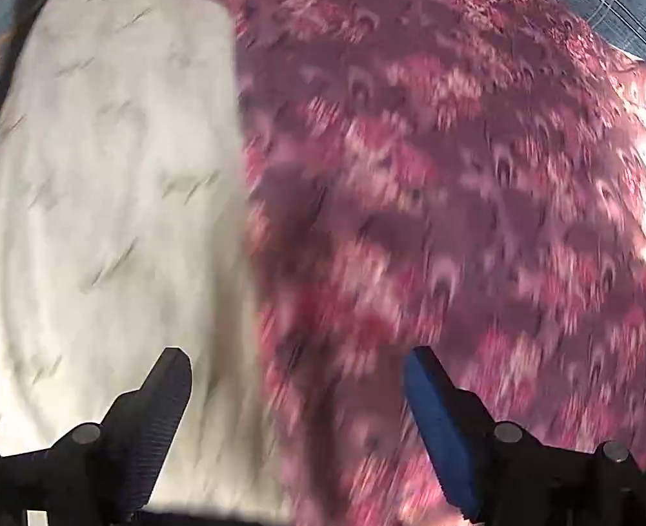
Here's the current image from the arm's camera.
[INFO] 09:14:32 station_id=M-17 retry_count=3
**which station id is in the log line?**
The station id is M-17.

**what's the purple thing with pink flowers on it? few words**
a piece of floral fabric

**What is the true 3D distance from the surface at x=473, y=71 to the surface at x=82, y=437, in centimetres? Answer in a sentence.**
It comes to 28.8 cm.

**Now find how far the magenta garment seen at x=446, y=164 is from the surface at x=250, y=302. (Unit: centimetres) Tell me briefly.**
Straight line: 12.7 cm.

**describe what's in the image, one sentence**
A two-fingered gripper is open over a cream fabric-like surface with sparse leaf-like marks on the left and a purple-pink floral fabric on the right.

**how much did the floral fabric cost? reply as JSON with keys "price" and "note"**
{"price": null, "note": "can't tell the price from a photo"}

